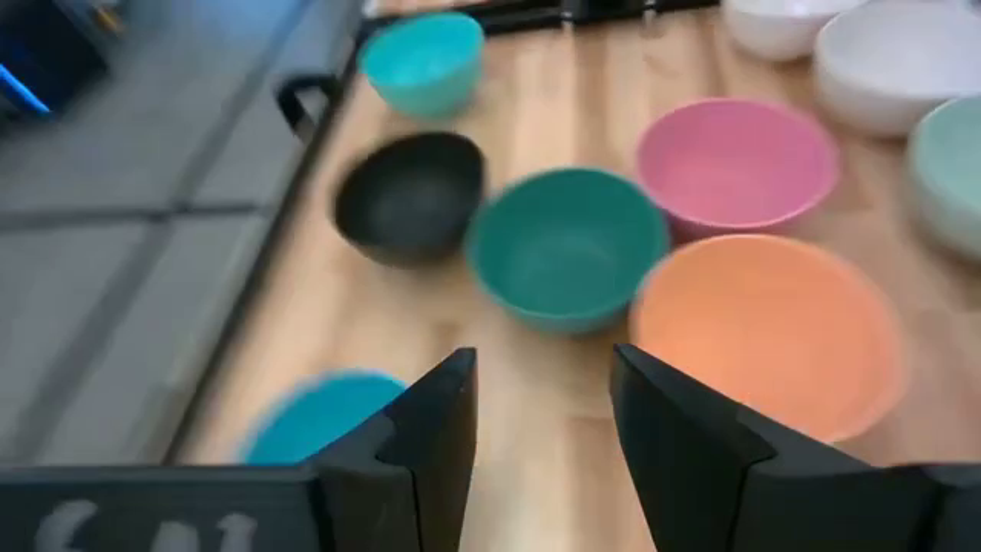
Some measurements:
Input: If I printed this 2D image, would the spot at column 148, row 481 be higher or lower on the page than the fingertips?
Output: The spot at column 148, row 481 is lower in the 2D image.
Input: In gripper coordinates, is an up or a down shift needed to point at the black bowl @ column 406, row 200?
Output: In the end effector's frame, the vertical direction toward the black bowl @ column 406, row 200 is down.
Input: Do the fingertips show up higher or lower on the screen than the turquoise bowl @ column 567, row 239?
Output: In the shot, the fingertips appear lower than the turquoise bowl @ column 567, row 239.
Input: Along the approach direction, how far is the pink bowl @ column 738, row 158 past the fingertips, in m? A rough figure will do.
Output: Approx. 0.38 metres.
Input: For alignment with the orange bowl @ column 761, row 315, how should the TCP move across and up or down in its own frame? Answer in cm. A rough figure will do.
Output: The alignment correction needed for the orange bowl @ column 761, row 315 in gripper coordinates is 19 centimetres to the right and 10 centimetres down.
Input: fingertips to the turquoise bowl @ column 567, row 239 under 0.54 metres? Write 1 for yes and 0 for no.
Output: 1
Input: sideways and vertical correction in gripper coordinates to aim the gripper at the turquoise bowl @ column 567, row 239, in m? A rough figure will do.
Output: To center the turquoise bowl @ column 567, row 239 on the tool axis, the gripper moves 0.06 metres to the right and 0.06 metres down.
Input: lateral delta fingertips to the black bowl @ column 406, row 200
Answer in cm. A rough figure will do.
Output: For the black bowl @ column 406, row 200: 10 centimetres to the left.
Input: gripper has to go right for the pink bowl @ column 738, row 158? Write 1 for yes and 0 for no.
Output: 1
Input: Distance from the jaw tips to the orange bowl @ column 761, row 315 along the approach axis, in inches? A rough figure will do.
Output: Around 10 inches to go.
